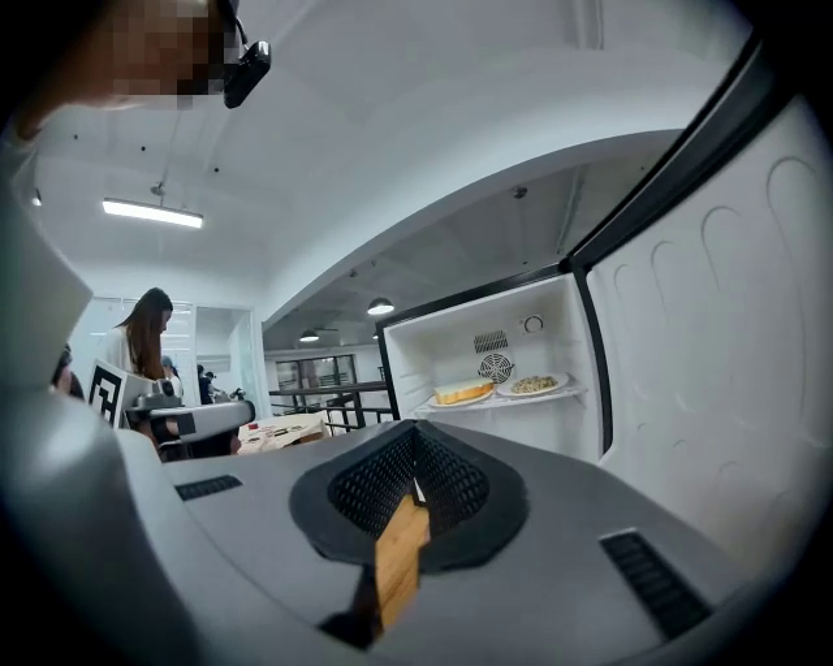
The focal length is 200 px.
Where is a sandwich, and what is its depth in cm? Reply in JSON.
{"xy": [464, 393], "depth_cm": 39.4}
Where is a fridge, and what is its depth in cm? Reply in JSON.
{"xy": [521, 353], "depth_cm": 47.6}
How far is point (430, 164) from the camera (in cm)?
130.9
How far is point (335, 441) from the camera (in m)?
0.081
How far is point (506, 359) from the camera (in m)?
0.485
